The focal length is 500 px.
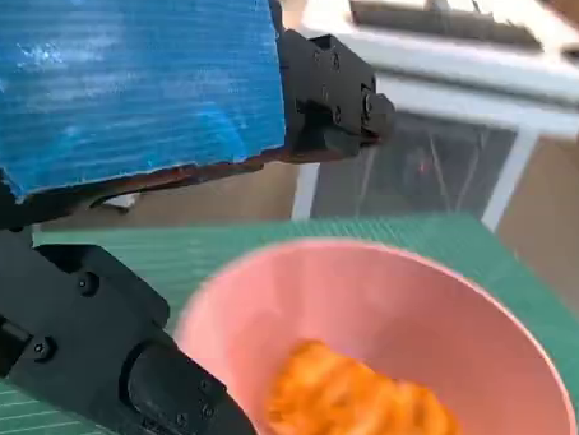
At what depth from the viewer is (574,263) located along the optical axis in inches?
73.27

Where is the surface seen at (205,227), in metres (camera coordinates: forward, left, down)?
(0.494, 0.082, 0.010)

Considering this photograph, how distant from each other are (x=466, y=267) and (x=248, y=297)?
0.281 metres

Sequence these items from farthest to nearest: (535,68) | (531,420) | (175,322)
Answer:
(535,68) → (175,322) → (531,420)

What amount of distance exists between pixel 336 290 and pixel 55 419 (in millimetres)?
198

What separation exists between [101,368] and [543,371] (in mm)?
259

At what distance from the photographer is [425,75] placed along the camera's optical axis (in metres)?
1.096

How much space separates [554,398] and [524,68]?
932 millimetres

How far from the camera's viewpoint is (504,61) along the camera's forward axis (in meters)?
1.033

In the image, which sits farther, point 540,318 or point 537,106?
point 537,106

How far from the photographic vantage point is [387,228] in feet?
1.762

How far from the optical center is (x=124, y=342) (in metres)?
0.087

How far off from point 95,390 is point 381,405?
0.218 m

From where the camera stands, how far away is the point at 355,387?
0.906 feet

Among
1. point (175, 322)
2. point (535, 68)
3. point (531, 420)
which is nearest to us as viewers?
point (531, 420)

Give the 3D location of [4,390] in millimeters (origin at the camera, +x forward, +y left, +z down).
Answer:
(311, 182, 111)

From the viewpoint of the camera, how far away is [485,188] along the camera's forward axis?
1.378 m

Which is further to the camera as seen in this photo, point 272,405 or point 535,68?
point 535,68

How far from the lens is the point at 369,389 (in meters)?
0.277

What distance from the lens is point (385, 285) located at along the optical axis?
35.1cm

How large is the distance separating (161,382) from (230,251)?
0.378 metres

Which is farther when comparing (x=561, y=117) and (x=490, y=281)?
(x=561, y=117)

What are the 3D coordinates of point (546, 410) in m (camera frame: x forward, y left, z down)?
(0.254, -0.133, 0.100)
